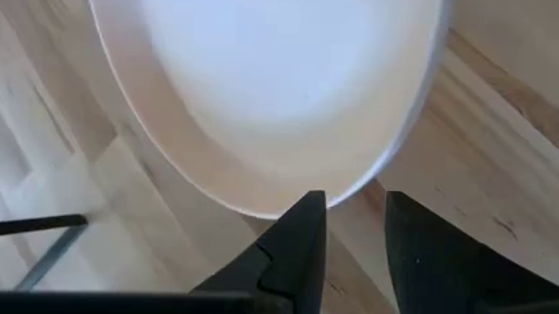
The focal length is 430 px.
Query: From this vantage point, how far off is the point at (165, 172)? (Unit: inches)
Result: The depth is 13.1 in.
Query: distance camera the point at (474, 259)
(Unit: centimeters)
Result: It's 6.8 cm away.
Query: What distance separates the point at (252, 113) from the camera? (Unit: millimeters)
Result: It's roughly 181 mm from the lens.
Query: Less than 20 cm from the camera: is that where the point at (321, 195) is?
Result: yes
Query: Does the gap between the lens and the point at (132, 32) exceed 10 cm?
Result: yes
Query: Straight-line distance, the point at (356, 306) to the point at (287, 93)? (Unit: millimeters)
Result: roughly 162 mm
